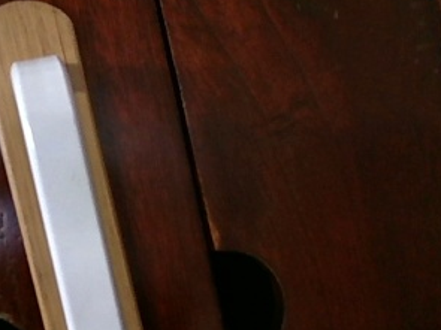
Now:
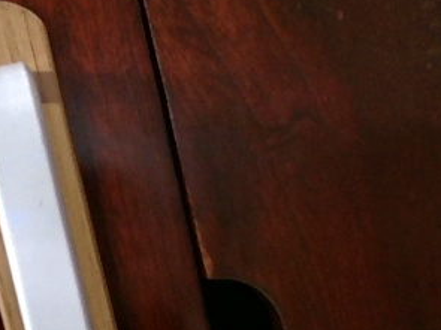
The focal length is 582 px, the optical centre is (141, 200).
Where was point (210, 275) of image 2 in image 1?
[217, 247]
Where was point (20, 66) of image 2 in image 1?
[54, 59]
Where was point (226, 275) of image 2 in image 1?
[232, 247]
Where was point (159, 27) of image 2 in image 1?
[173, 25]
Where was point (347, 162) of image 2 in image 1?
[341, 146]
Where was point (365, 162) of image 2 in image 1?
[357, 147]
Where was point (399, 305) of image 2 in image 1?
[387, 276]
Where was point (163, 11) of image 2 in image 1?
[177, 10]
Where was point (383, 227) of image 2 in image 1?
[373, 206]
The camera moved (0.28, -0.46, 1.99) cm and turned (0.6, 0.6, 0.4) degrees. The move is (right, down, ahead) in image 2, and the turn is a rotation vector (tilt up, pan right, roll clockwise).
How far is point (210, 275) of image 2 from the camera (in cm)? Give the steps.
Match in image 1: (217, 247)
Lens distortion: small
With the camera's turn undone = (217, 247) rotated by (-0.6, -0.6, -0.4) degrees = (211, 253)
Parallax in y = 253 − 275 = -22 px
Pixels from centre = 253 − 200 = 53 px
Depth = (focal length × move down − pixels from centre × move ahead) ÷ parallax = (582 × (-0.46) − 53 × 1.99) ÷ (-22) = (-267.72 − 105.47) ÷ (-22) = -373.19 ÷ (-22) = 17.0 cm
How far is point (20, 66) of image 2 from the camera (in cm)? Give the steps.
Match in image 1: (54, 59)
Lens distortion: small
With the camera's turn undone = (54, 59) rotated by (-0.6, -0.6, -0.4) degrees = (47, 66)
Parallax in x = 47 − 20 = 27 px
Pixels from centre = 47 − 141 = -94 px
Depth = (focal length × move right − pixels from centre × move ahead) ÷ parallax = (582 × 0.28 − (-94) × 1.99) ÷ 27 = (162.96 − (-187.06)) ÷ 27 = 350.02 ÷ 27 = 13.0 cm
